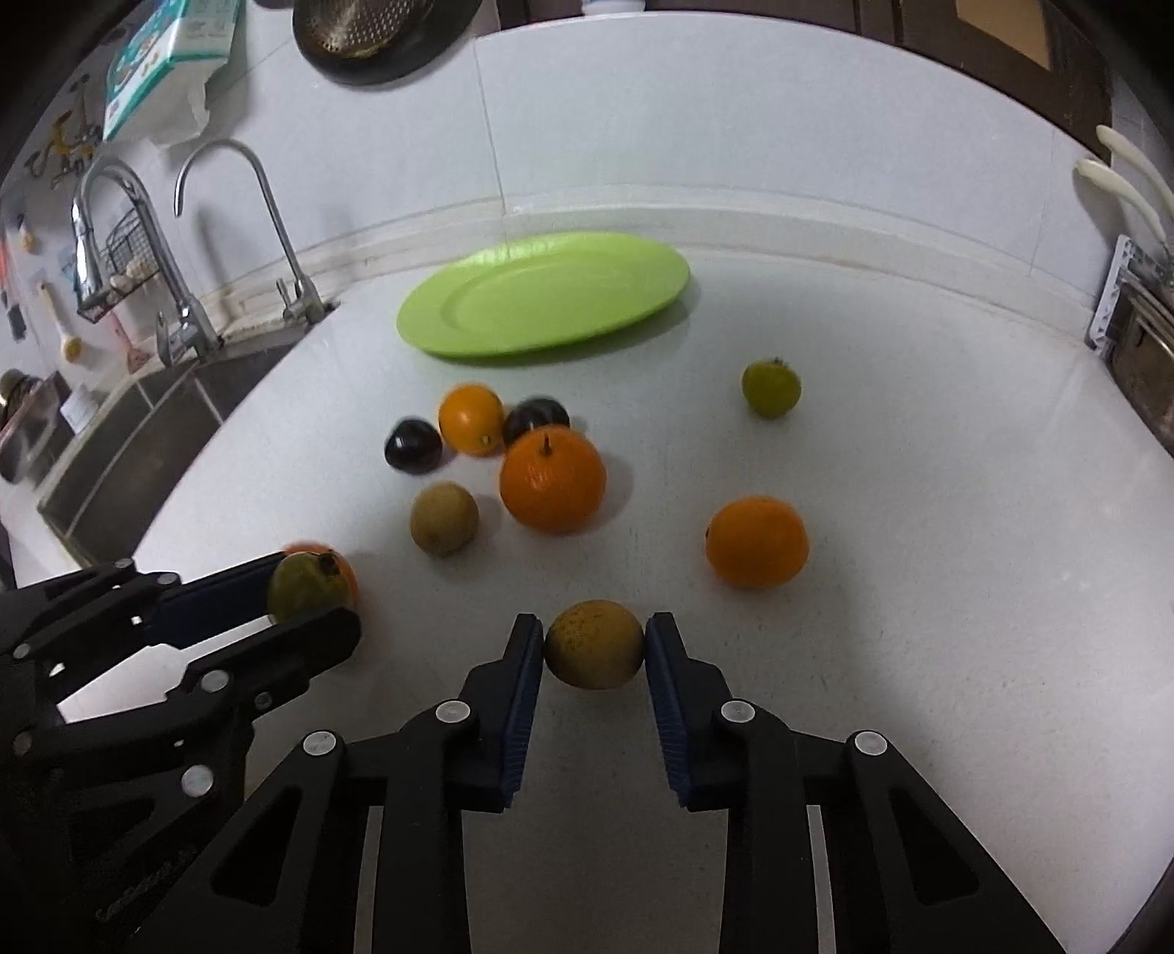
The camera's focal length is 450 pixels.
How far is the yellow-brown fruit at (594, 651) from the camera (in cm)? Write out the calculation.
True span ≈ 2.3 cm
Edge pixels: (594, 599), (594, 690)
Span in the image = 690 - 599 = 91 px
Distance from the camera = focal length × true span / span in the image = 450 × 2.3 / 91 = 11.4 cm
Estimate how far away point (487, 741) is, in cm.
6.9
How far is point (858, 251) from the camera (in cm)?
32.7
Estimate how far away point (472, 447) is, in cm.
19.5
